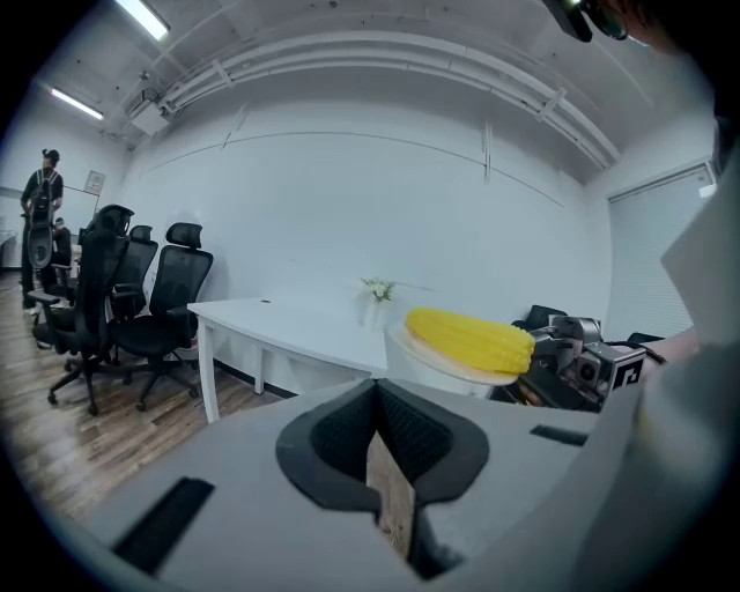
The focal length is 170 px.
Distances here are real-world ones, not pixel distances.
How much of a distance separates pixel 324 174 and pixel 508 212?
1472 millimetres

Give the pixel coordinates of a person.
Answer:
(44, 220)

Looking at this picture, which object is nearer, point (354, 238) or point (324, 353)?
point (324, 353)

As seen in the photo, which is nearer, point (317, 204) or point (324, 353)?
point (324, 353)

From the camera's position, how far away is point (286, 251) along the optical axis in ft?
3.897

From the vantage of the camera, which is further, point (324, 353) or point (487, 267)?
point (487, 267)

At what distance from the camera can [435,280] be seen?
115.4 cm

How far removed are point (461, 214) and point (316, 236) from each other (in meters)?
1.066

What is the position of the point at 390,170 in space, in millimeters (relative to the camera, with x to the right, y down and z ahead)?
(138, -924, 1130)

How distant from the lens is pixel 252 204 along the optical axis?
1.186 m

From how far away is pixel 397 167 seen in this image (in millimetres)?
1127

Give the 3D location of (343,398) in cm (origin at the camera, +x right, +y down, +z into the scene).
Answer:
(-1.4, 5.3, 8.1)

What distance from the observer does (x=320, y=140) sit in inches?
44.89

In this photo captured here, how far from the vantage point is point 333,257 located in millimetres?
1176

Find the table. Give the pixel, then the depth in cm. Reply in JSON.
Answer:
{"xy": [289, 322], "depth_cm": 80.9}

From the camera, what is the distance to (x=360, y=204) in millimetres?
1152

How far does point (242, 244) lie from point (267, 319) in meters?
0.889

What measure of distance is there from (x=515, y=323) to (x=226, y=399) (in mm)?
2263

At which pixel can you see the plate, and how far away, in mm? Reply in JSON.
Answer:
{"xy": [445, 360], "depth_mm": 171}

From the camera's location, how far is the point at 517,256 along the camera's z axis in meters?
1.117
